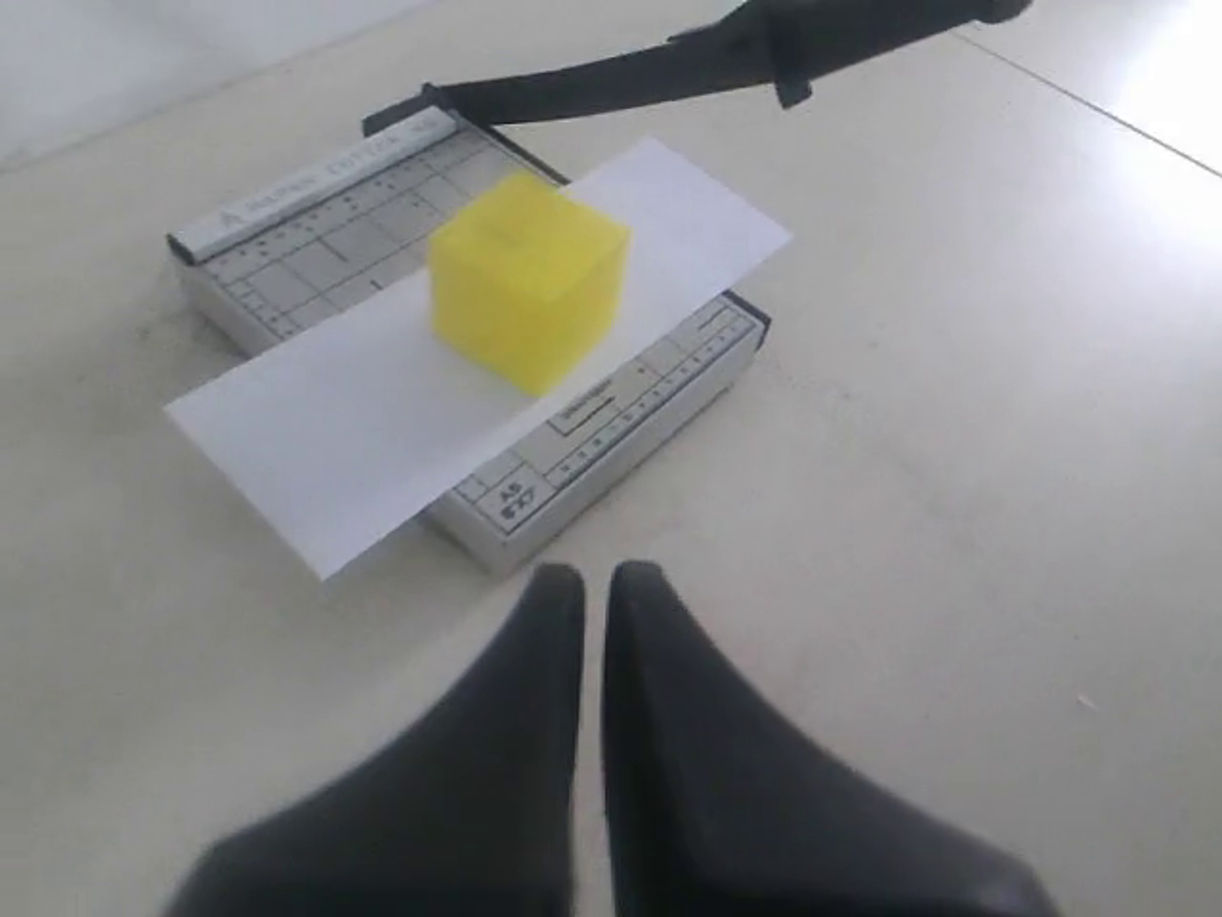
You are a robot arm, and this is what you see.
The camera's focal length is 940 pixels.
For my lab report, what is the width of the cube?
0.090 meters
From where this photo was taken, how far away is the paper?
0.386 meters
The blade near (764, 46) and the cube near (529, 277): distance?
0.136 meters
